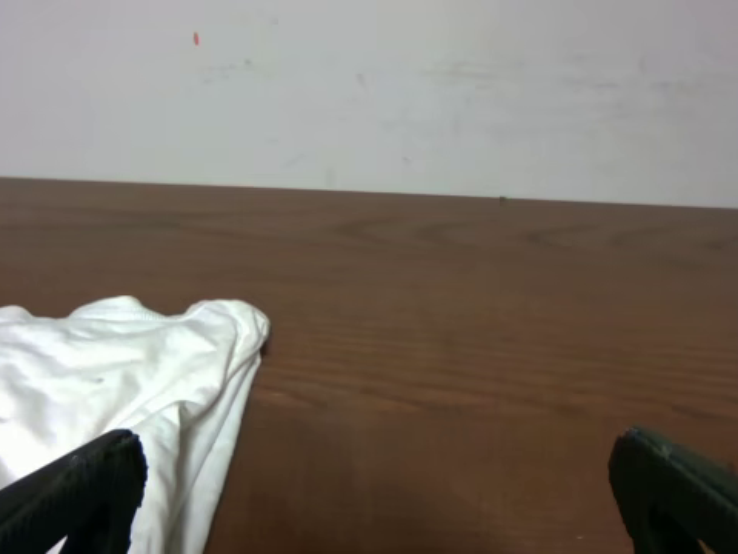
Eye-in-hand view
| finger-to-wrinkled cloth at (x=13, y=383) gap (millimetres) | 257 |
